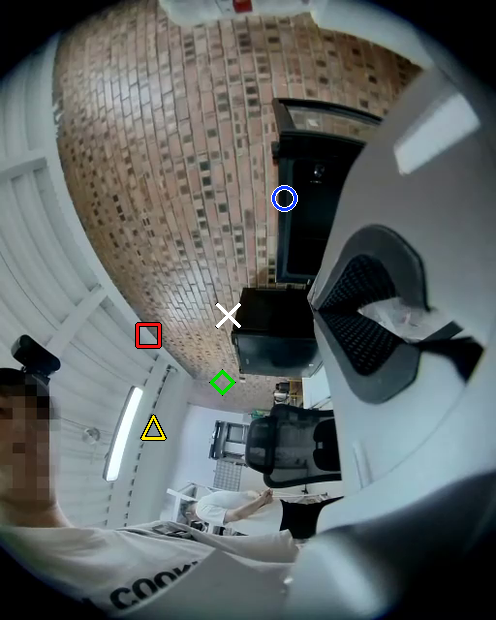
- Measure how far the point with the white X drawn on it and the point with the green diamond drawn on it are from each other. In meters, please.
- 1.95m.
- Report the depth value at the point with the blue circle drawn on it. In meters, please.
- 0.28m.
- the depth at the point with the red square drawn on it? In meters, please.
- 1.63m.
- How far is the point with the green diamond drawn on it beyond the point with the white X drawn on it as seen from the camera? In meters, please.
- 1.40m.
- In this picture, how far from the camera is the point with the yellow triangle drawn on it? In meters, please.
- 1.82m.
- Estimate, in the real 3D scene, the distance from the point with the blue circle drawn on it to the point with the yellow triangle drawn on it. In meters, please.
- 3.18m.
